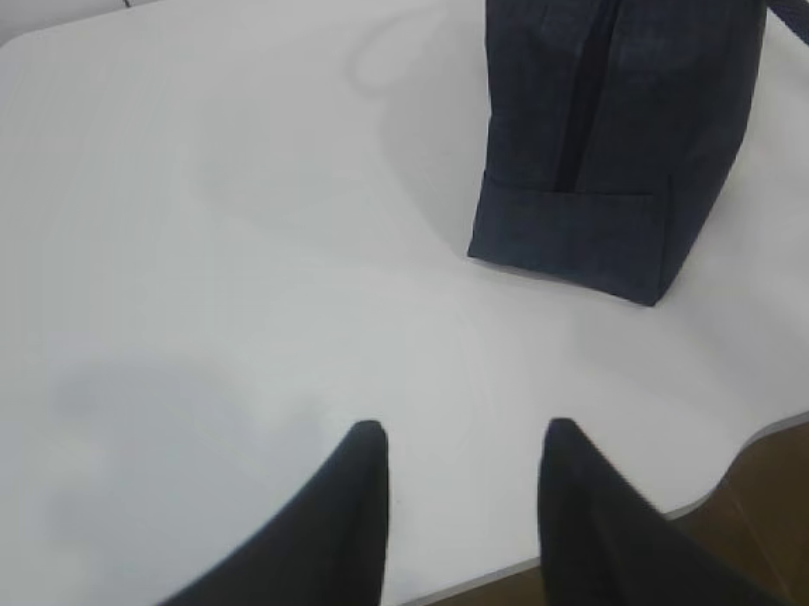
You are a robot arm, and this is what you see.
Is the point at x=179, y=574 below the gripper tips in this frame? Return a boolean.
true
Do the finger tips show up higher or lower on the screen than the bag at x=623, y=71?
lower
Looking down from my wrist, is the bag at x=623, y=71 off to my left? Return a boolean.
false
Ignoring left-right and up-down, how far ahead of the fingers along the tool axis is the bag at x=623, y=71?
23.8 centimetres
